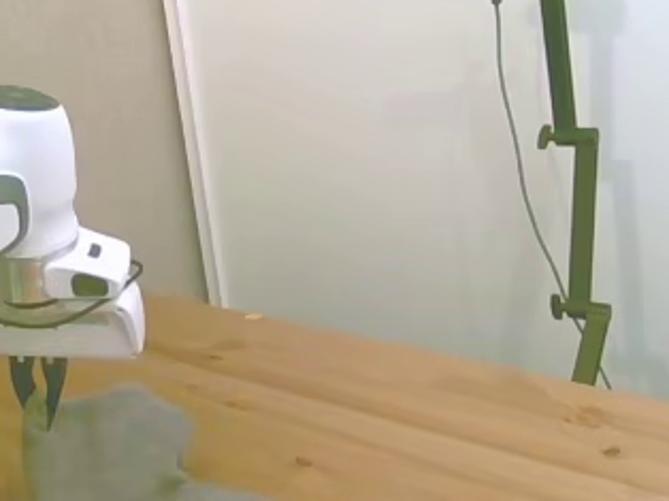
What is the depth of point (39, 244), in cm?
69.5
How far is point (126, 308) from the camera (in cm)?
73.9
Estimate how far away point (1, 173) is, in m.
0.639
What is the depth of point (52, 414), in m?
0.814
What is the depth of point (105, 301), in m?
0.734
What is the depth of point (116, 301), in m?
0.734
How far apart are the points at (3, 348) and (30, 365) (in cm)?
3.4
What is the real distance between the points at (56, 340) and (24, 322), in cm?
3.3
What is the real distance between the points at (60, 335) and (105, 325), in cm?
4.3
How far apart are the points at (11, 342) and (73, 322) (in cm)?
6.3
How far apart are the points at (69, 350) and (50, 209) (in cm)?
15.5
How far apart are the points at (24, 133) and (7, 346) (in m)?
0.227
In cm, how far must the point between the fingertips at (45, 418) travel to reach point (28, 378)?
6.2
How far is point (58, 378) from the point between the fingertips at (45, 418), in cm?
6.6
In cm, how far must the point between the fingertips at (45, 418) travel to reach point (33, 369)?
7.2
